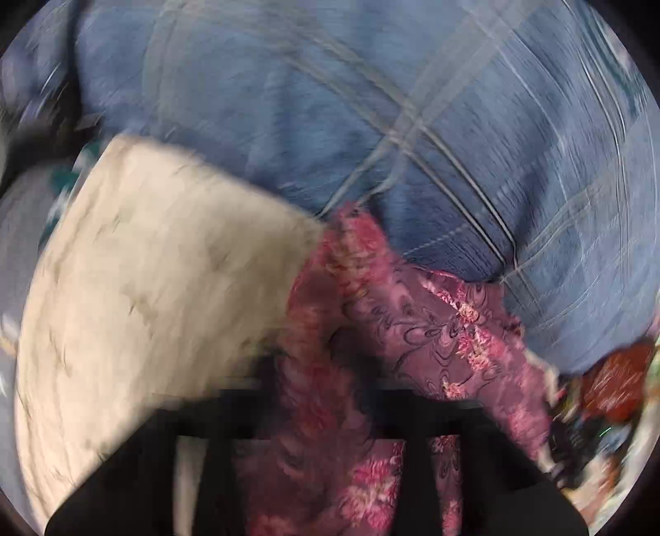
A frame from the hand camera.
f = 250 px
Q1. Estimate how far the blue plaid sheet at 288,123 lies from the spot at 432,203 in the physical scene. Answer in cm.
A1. Somewhere around 10.1 centimeters.

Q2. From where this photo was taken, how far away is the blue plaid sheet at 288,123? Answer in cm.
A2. It's roughly 12.4 centimeters from the lens.

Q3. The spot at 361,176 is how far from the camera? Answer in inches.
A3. Looks like 5.6 inches.

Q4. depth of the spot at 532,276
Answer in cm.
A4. Estimated at 17.6 centimeters.

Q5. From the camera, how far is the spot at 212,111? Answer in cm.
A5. The depth is 11.8 centimeters.

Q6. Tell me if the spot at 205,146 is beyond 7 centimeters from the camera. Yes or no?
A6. yes

